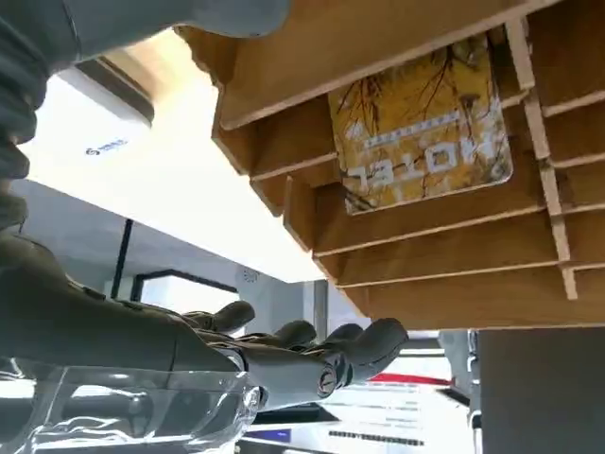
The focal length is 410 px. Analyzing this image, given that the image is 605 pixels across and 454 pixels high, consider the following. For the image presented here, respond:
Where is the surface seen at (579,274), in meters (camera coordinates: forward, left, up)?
(0.177, -0.121, -0.021)

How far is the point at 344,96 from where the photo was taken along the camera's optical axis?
144 millimetres

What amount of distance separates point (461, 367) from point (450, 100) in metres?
3.53

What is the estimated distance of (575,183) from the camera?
0.14 m

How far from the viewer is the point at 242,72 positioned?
15.9 centimetres

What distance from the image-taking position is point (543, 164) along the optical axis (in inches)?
5.24

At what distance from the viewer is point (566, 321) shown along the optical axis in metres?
0.17

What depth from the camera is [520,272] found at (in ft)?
0.63

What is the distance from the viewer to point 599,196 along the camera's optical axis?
0.14 metres

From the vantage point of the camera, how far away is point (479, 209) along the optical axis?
160 mm

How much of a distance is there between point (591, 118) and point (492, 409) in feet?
0.58

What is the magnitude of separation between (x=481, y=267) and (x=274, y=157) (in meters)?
0.10

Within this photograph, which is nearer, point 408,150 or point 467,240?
point 408,150

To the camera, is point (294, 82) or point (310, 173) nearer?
point (294, 82)

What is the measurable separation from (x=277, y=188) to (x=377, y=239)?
1.97 inches

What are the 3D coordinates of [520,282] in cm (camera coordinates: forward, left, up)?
(19.0, -10.2, -2.6)

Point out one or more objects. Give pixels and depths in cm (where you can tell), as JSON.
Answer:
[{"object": "wooden box", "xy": [469, 274]}, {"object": "card", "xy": [423, 128], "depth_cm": 12.9}]
